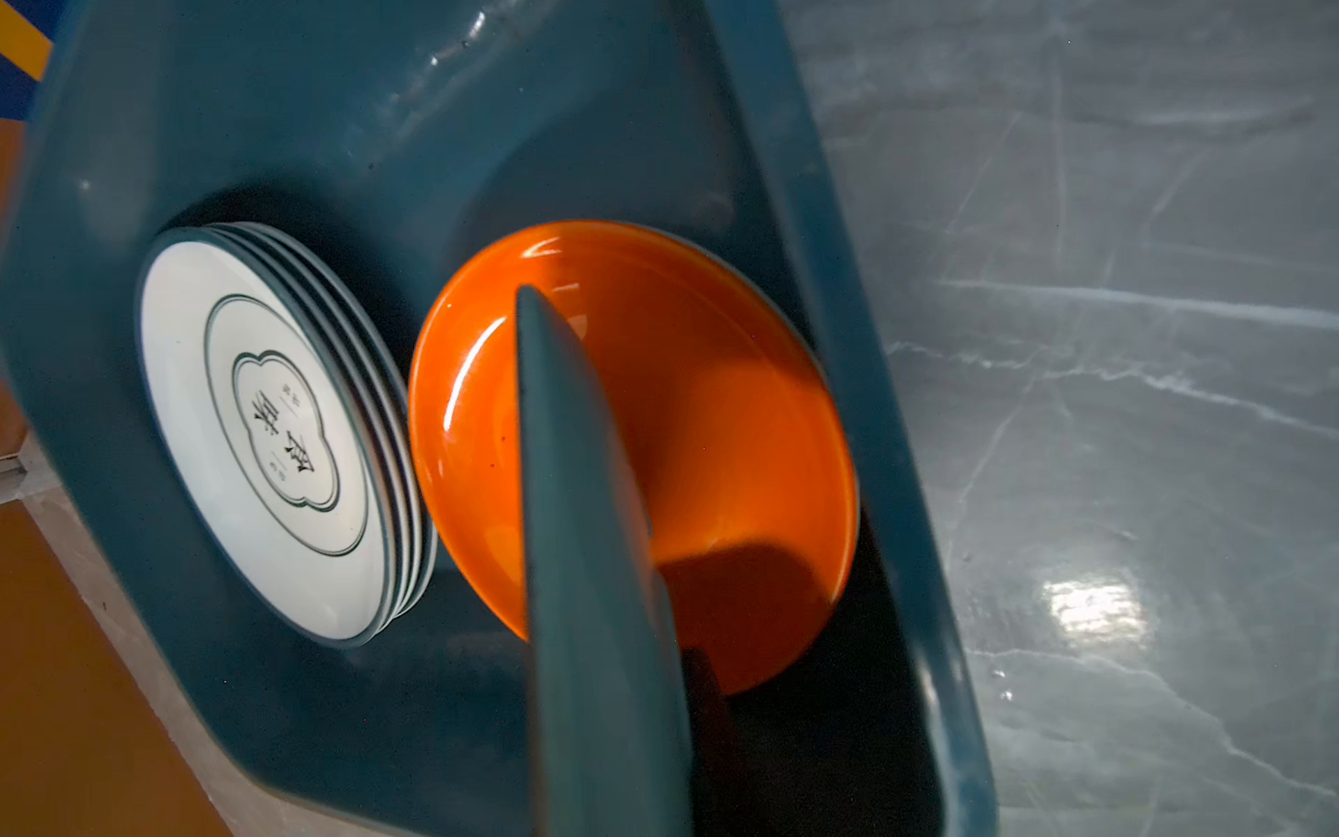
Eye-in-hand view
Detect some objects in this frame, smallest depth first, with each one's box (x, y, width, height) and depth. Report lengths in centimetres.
1. orange bowl: [409, 221, 449, 472], 12.6 cm
2. white plate: [230, 222, 209, 392], 17.4 cm
3. white plate: [137, 230, 257, 414], 22.5 cm

